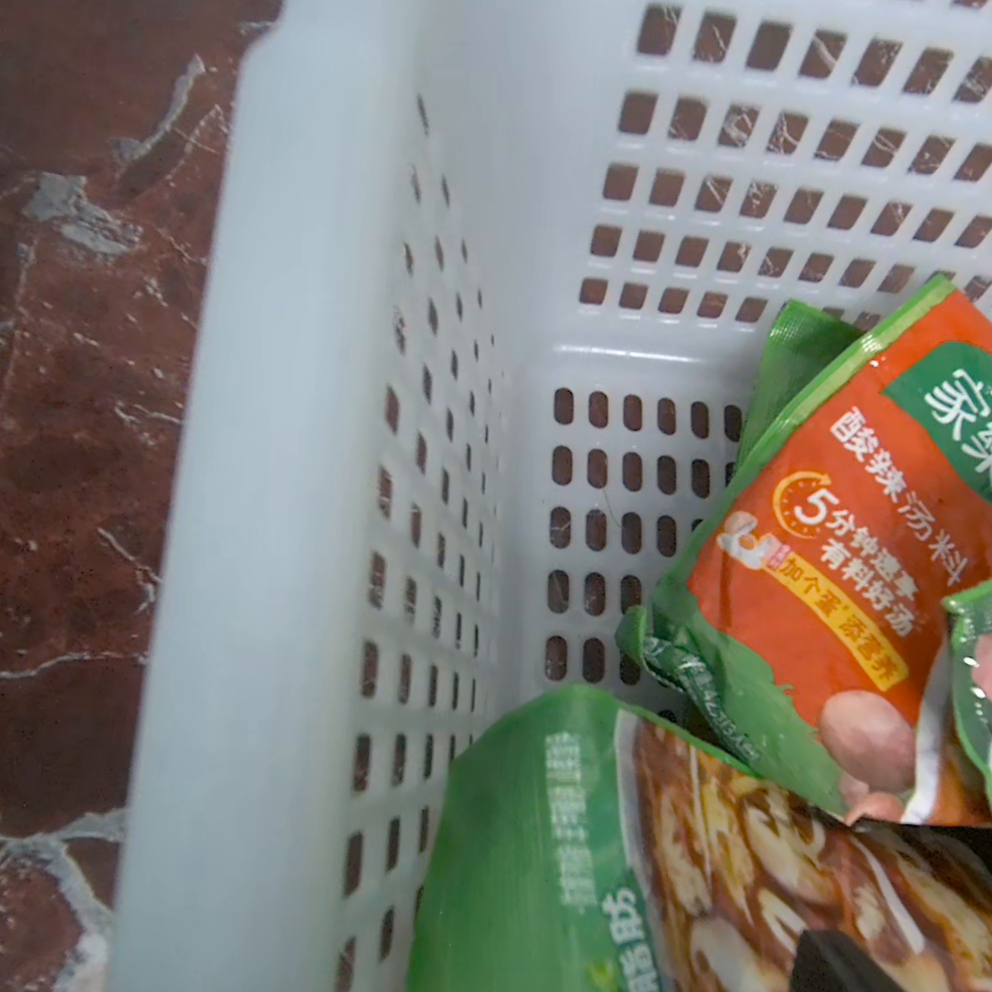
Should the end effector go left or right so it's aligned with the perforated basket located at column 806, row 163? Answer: right
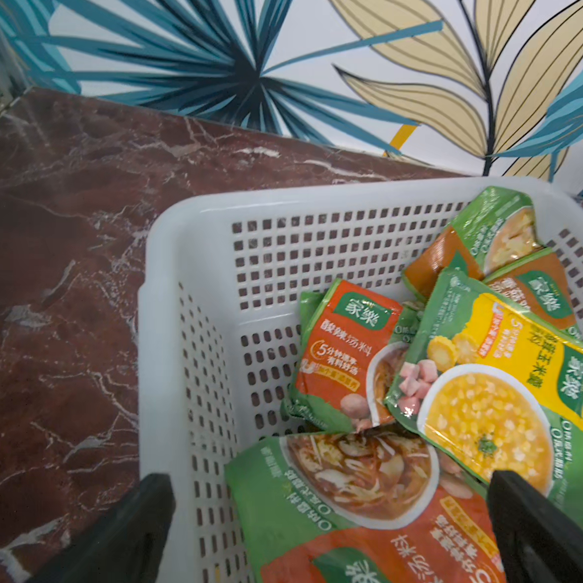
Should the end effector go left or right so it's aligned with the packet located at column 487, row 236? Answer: right
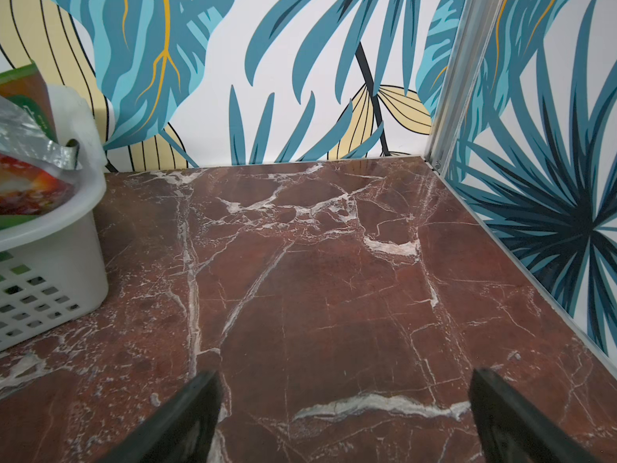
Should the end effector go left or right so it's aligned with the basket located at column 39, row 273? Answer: left
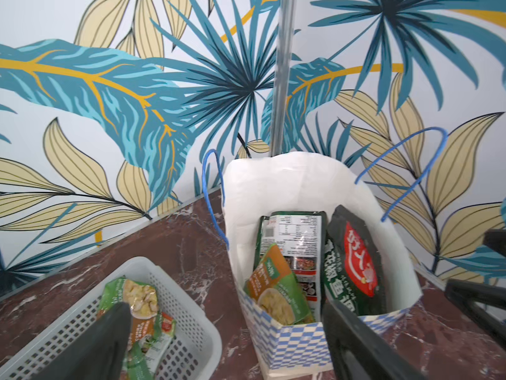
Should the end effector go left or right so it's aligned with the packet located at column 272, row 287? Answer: right
